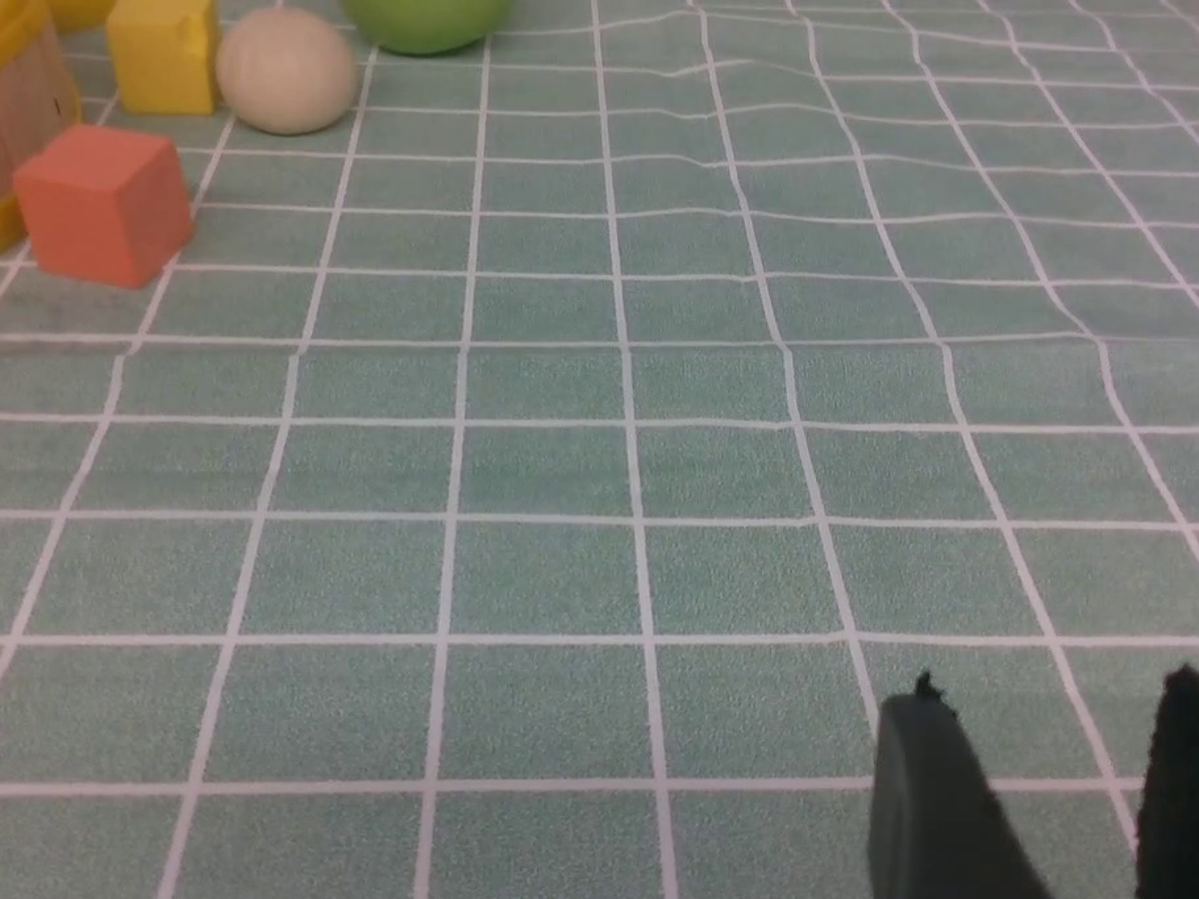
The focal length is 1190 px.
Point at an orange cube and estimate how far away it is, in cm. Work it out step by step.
Location: (99, 186)
Endpoints: (91, 279), (116, 130)
Size in the image = √((116 - 91)² + (279 - 130)²) = 151 px
Physical size ≈ 4.9 cm
Depth = focal length × physical size / size in the image = 1190 × 4.9 / 151 = 38.6 cm
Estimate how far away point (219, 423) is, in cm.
32.6
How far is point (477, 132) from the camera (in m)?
0.45
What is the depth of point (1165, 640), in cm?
26.9
